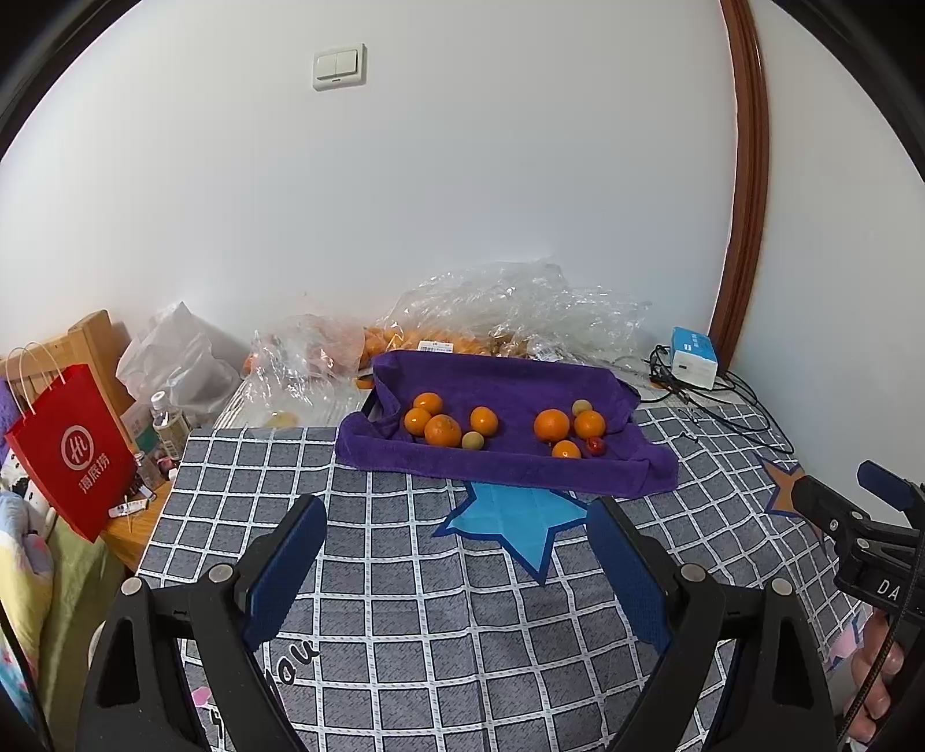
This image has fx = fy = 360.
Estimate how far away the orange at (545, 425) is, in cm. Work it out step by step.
Actual span ≈ 4.1 cm
Endpoints: (533, 425), (569, 425)
Apparent span = 569 − 533 = 36 px
Depth = focal length × actual span ÷ apparent span = 360 × 4.1 ÷ 36 = 41.0 cm
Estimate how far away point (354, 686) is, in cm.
18.7
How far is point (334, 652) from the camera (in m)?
0.206
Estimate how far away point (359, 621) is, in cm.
23.0
